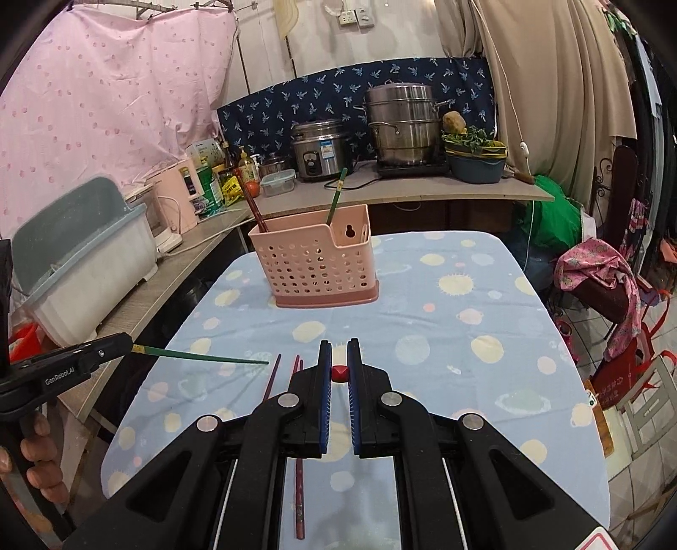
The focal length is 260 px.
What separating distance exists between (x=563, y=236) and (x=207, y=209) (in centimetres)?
142.6

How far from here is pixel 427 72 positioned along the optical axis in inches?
35.35

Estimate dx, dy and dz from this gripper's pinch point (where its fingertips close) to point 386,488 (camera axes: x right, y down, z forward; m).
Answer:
(0.044, 0.162, 0.066)

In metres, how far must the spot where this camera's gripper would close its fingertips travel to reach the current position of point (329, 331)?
0.266

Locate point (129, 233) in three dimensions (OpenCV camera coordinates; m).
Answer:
(-0.489, -0.117, 0.453)

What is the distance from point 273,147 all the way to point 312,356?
50.81 inches

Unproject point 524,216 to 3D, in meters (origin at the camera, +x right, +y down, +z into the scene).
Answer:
(0.732, -0.268, 0.832)

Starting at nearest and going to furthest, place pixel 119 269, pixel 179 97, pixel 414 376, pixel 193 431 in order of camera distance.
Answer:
pixel 193 431 → pixel 414 376 → pixel 119 269 → pixel 179 97

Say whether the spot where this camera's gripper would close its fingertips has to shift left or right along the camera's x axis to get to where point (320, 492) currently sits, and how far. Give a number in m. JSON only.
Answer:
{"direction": "left", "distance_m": 0.022}

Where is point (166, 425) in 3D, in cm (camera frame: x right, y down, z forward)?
(-25.5, 20.8, 28.1)

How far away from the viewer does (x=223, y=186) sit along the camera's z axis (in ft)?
3.602

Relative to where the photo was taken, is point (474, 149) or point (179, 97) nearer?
point (474, 149)

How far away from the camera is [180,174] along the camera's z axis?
2.386ft

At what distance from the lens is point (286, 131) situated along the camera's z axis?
47.16 inches

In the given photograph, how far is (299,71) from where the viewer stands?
105.0 cm

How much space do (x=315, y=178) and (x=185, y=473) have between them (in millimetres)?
1116

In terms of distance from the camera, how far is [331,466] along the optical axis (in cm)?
22.7

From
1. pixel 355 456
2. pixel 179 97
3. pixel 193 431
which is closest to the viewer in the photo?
pixel 193 431

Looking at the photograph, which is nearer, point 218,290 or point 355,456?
point 355,456

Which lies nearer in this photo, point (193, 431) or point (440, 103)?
point (193, 431)

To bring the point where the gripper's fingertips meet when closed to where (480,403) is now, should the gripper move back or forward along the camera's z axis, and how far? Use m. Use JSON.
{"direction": "forward", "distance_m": 0.115}

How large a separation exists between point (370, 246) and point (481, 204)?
2.203ft

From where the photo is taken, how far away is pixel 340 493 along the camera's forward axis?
0.198 m

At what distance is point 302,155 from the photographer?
3.261 feet

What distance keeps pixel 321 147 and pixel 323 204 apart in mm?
338

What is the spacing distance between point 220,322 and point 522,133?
1377mm

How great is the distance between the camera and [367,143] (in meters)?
1.206
